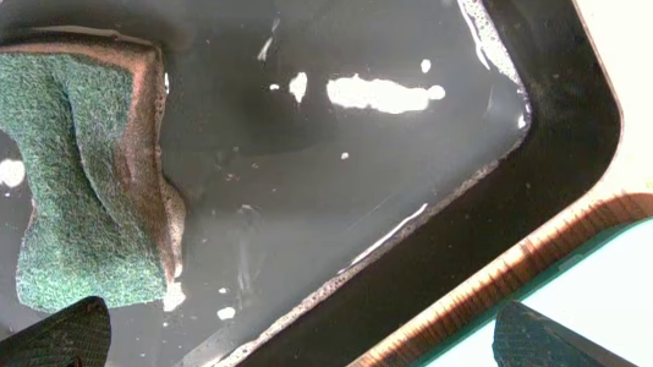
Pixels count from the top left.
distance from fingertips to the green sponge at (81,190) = 8.7 centimetres
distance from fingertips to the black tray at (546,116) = 13.7 centimetres
